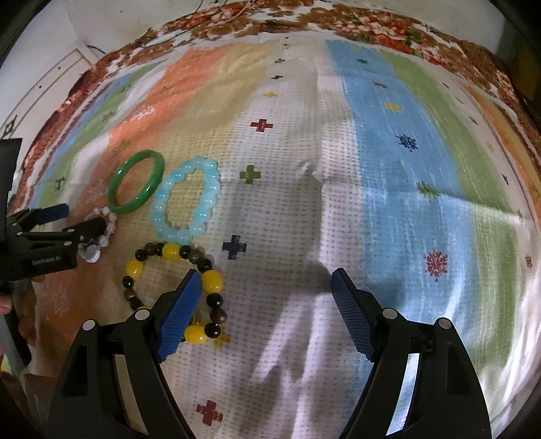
Is pixel (207,146) in front of pixel (362,166), as seen from the camera? (Y/N)
N
distance pixel (113,308) and pixel (362,166)
Measure in centimeters. Tell me briefly.
A straight line from pixel (113,308) to pixel (362,166) would be 22.8 centimetres long.
Checking: how far is pixel (429,210) from my camera right now? Measure in centimeters. Tell me briefly.
The distance between the lens and pixel (429,210) is 12.6 centimetres.
What is the depth value of pixel (296,62)? Measure in centimeters. Tell me briefly.
From where the picture was taken, pixel (296,62) is about 24.3 centimetres away.
How far is pixel (236,283) located from pixel (226,92)? Measure in centimeters. Tell me briefly.
The segment joining pixel (236,283) and pixel (226,92) has a length of 22.8 centimetres.
Out of pixel (236,283) and pixel (226,92), which one is the farther away? Tell me briefly.
In this photo, of pixel (236,283) and pixel (226,92), the more distant one is pixel (226,92).
If I drew a straight line from pixel (207,146) to pixel (296,62), how long would it be? Measure in centimeters. Tell me briefly.
The vector from pixel (207,146) to pixel (296,62) has a length of 20.7 centimetres.
